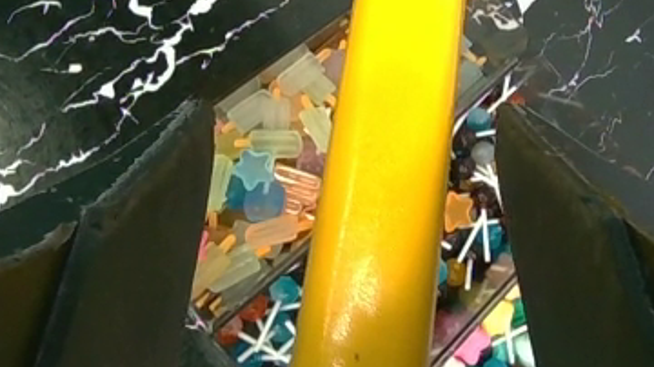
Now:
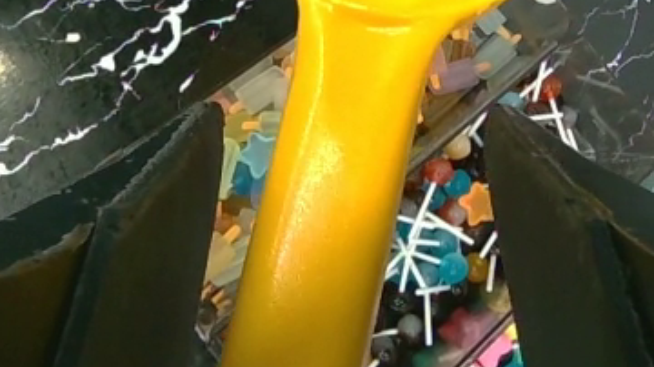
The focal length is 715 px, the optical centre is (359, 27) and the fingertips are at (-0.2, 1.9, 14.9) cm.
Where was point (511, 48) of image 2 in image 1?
[477, 69]
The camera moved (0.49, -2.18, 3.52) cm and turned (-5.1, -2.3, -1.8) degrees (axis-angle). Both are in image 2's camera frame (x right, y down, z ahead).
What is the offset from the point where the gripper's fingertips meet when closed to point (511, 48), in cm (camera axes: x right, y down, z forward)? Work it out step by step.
In image 1: (477, 69)
Lens distortion: small
With the camera's turn undone = (477, 69) rotated by (5.1, 2.3, 1.8) degrees = (506, 10)
Disparity in y = 10 − 48 = -38 px
Pixels from centre = 10 − 27 = -17 px
Depth = (focal length × move down − pixels from centre × move ahead) / disparity = (715 × (-2.18) − (-17) × 3.52) / (-38) = (-1558.7 − (-59.84)) / (-38) = -1498.86 / (-38) = 39.4 cm
Right of the camera = (x − centre x) × depth / focal length = (511 − 359) × 39.4 / 715 = 8.4 cm
Down from the camera = (y − centre y) × depth / focal length = (48 − 27) × 39.4 / 715 = 1.2 cm
From the fingertips = (right, down, depth) − fingertips = (8.4, 1.2, 39.4) − (-0.2, 1.9, 14.9) = (8.6, -0.7, 24.5) cm
Between the fingers? no
